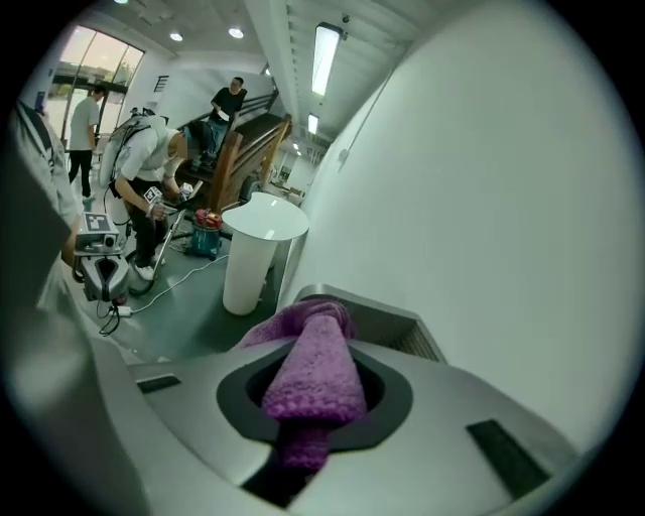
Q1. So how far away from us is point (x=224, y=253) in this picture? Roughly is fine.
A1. Roughly 161 cm.

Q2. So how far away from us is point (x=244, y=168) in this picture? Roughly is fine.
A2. Roughly 233 cm.

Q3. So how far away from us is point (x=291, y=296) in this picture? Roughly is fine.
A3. Roughly 88 cm.

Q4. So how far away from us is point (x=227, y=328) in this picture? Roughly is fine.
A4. Roughly 94 cm.

